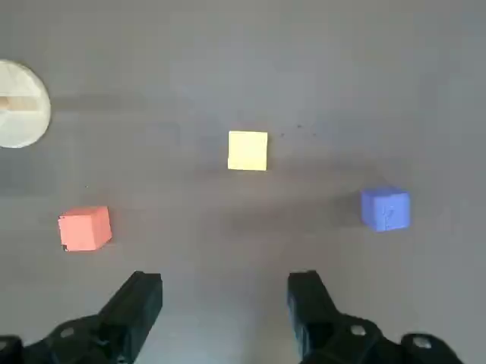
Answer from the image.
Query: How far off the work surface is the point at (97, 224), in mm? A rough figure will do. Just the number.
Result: 46
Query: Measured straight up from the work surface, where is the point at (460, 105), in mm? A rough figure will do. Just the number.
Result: 0
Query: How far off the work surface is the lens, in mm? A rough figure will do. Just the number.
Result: 527
